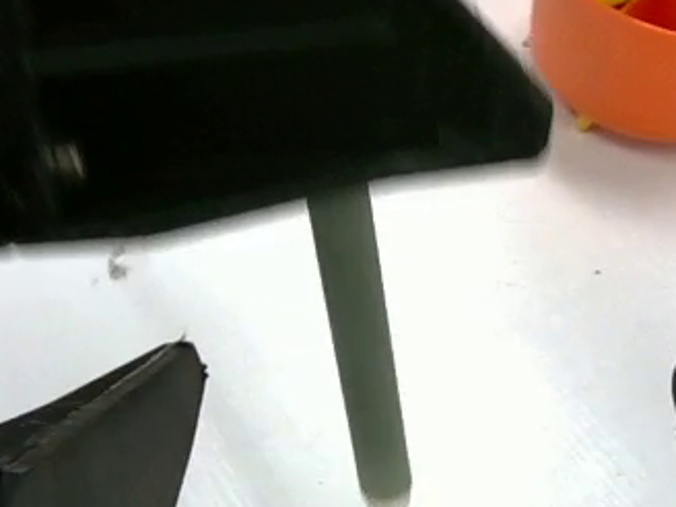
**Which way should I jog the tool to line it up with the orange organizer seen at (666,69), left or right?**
right

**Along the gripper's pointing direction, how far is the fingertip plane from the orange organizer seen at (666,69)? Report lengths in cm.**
24.0

